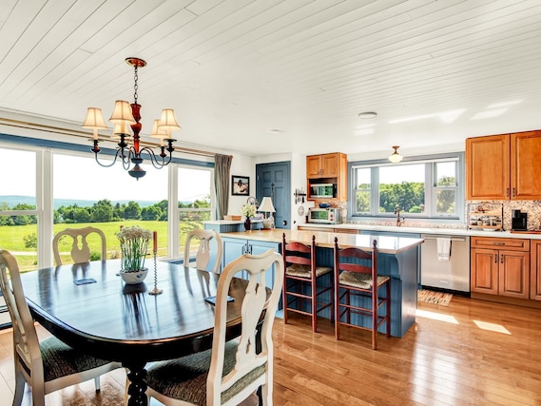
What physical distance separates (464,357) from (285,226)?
12.8 feet

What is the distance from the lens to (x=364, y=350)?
285 centimetres

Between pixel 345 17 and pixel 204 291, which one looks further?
pixel 204 291

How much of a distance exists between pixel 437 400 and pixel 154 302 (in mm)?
1961

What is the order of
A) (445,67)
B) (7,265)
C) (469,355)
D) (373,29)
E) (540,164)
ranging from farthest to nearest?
(540,164)
(469,355)
(445,67)
(373,29)
(7,265)

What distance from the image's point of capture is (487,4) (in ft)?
5.10

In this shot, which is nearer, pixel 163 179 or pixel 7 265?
pixel 7 265

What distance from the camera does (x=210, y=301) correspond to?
1.75 m

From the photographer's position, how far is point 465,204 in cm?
517

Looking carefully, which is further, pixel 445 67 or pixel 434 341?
pixel 434 341

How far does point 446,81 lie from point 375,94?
0.56 meters

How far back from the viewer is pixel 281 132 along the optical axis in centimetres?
439

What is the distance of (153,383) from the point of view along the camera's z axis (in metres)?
1.51

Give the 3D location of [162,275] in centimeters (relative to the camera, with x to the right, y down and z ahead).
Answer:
(-84, 56, 244)

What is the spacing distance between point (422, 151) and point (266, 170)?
2879mm

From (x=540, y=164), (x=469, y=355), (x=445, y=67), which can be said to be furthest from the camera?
(x=540, y=164)

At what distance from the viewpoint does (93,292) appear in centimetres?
195

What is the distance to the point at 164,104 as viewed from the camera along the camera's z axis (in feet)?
10.3

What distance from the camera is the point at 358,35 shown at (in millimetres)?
1846

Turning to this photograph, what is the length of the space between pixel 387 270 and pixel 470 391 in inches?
46.1

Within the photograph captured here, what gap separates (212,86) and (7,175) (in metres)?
2.66

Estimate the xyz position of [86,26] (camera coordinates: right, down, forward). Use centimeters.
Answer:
(-103, -98, 174)

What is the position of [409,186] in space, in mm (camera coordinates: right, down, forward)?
(2527, -295, 5818)
